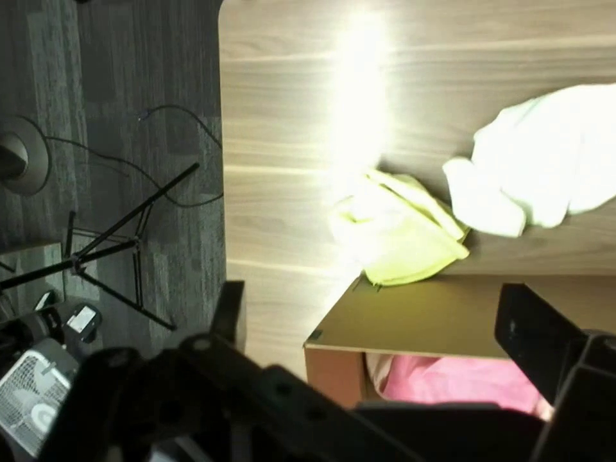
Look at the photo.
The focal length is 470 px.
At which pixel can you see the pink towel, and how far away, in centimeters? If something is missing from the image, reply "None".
462,380, 66.3 cm
